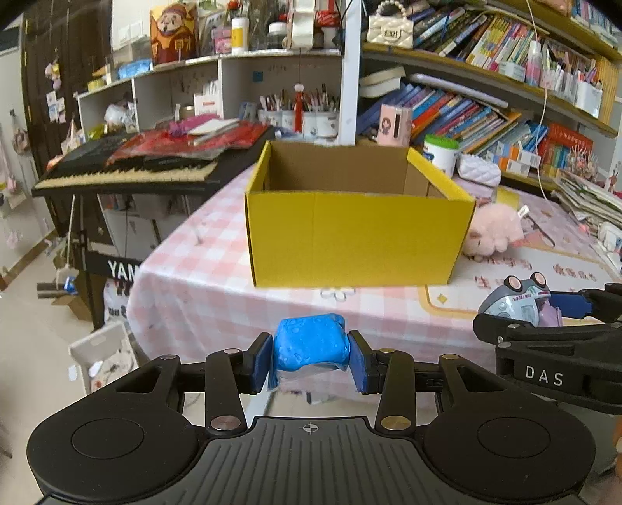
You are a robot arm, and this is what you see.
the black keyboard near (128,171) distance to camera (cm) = 64.5
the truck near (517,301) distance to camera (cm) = 15.3
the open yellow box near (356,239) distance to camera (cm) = 28.8
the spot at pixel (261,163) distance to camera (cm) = 32.8
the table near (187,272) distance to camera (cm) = 34.2
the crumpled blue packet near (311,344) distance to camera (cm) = 13.6
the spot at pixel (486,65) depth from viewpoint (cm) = 56.6
